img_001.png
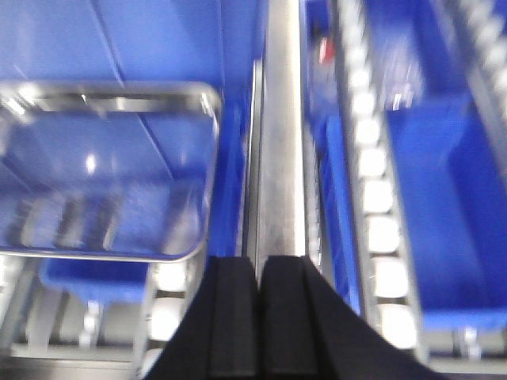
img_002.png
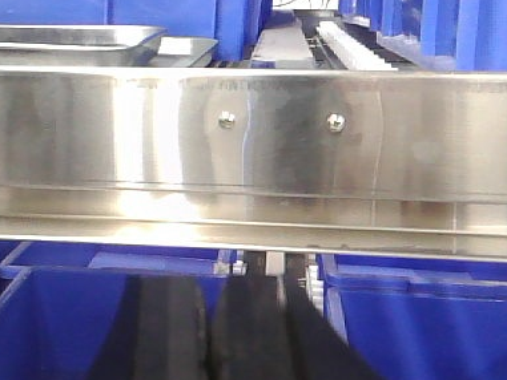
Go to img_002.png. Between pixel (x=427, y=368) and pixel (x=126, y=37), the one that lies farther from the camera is pixel (x=427, y=368).
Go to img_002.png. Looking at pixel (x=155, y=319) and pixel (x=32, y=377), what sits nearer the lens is pixel (x=155, y=319).
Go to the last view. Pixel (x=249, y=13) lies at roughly 62.7 cm from the camera.
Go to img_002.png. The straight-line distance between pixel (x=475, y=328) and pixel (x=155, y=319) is 92.6 cm.
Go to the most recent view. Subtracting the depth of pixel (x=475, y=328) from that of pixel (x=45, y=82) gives -62.9 cm.
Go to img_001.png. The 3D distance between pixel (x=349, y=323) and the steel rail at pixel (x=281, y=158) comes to 23.0 cm.
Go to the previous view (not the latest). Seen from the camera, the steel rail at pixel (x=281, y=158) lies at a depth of 30.8 cm.
